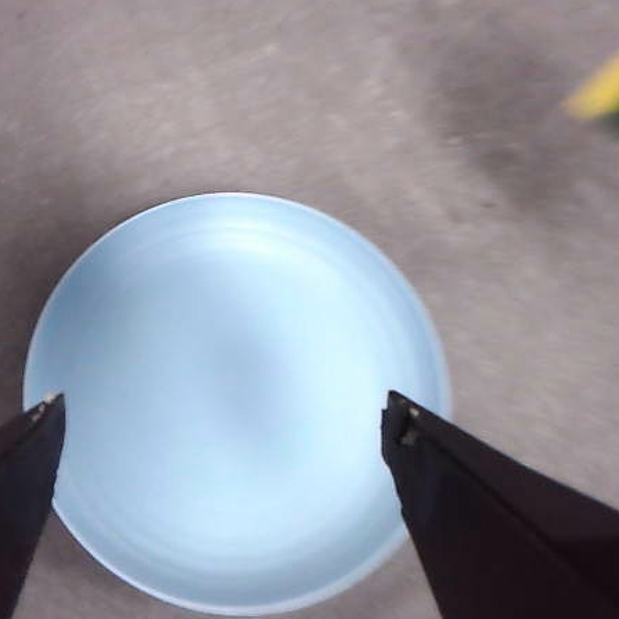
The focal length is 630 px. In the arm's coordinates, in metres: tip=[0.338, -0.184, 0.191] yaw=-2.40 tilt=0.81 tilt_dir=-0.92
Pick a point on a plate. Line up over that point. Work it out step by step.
Plate: at (225, 342)
Going straight down, the gripper lands at: (190, 512)
Error right in the picture ≈ 0.016 m
Error up in the picture ≈ 0.083 m
Picture right, in the arm's axes = (cos(yaw), sin(yaw)) = (cos(-2.40), sin(-2.40)) = (-0.737, -0.675)
Picture up, in the arm's axes = (-sin(yaw), cos(yaw)) = (0.675, -0.737)
Move = error right * picture right + error up * picture up = 0.016 * (-0.737, -0.675) + 0.083 * (0.675, -0.737) = (0.044, -0.072) m
New position = tip + move = (0.338, -0.184) + (0.044, -0.072) = (0.382, -0.256) m
Length of the move = sqrt(0.044^2 + (-0.072)^2) = 0.084 m
Lined up before moving (within 0.02 m)? 0.084 >= 0.02, so no
